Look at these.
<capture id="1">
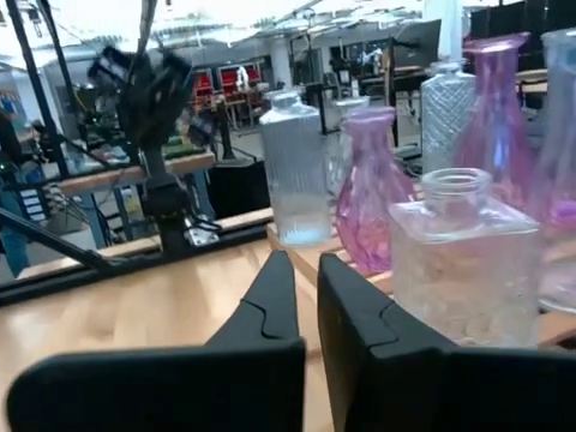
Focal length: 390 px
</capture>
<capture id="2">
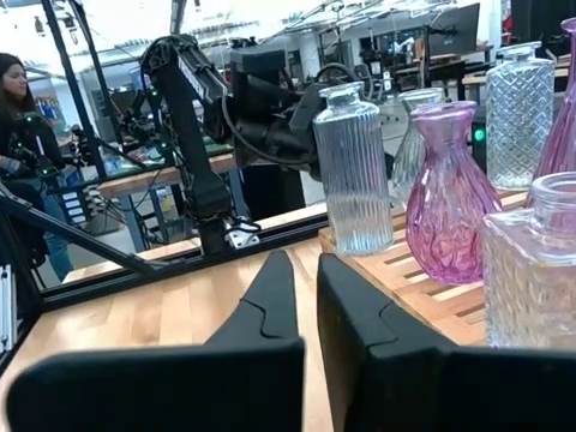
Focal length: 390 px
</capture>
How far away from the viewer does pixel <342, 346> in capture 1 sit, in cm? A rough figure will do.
6 centimetres
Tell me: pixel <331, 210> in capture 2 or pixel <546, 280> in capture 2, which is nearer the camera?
pixel <546, 280> in capture 2
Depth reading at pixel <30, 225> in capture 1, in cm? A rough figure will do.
69 centimetres
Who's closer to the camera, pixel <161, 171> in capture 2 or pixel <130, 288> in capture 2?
pixel <130, 288> in capture 2
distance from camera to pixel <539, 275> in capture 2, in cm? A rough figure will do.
15 centimetres
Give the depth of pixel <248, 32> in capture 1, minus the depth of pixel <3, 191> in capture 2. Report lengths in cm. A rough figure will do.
441 centimetres
